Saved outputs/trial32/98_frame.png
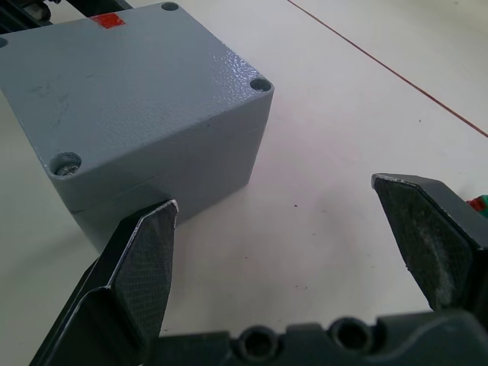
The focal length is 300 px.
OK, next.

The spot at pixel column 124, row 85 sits 8.7 centimetres from the camera.
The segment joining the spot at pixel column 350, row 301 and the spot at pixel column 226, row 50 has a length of 10.8 centimetres.
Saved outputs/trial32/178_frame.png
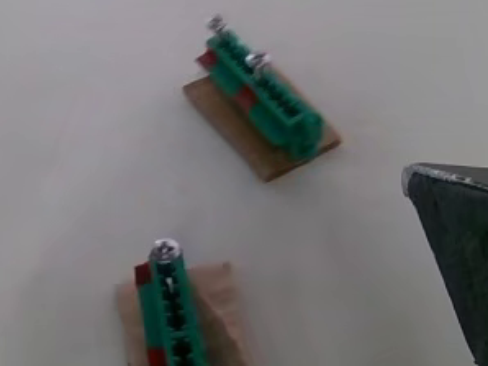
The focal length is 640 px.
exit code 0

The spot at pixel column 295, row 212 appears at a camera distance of 16.5 centimetres.
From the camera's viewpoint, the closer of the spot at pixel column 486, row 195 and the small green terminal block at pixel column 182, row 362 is the spot at pixel column 486, row 195.
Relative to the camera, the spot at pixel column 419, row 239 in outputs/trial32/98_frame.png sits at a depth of 7.7 centimetres.
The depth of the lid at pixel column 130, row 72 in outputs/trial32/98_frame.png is 9.2 centimetres.
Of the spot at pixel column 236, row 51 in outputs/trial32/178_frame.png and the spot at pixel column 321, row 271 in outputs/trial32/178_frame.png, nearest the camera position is the spot at pixel column 321, row 271 in outputs/trial32/178_frame.png.
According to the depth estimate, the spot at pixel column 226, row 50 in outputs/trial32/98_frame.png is 10.7 centimetres from the camera.
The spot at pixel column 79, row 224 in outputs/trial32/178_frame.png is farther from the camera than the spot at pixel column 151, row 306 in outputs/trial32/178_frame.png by 2.5 centimetres.
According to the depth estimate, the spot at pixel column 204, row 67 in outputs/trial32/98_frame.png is 9.9 centimetres from the camera.
